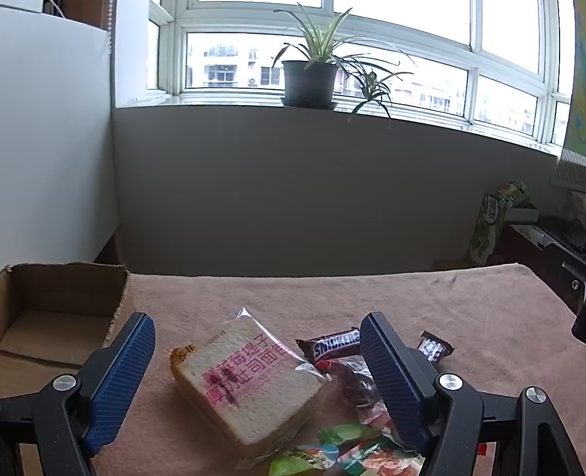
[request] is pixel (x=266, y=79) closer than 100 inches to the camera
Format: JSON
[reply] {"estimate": true}
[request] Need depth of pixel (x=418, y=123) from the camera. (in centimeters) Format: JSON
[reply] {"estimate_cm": 80.3}
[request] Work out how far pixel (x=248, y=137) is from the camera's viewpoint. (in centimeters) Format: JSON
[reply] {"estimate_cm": 75.6}
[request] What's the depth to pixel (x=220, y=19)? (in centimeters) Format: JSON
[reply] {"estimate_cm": 119.9}
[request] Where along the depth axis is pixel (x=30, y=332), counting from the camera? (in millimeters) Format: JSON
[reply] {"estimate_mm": 254}
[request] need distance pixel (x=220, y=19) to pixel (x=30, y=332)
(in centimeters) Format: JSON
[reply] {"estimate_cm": 144.2}
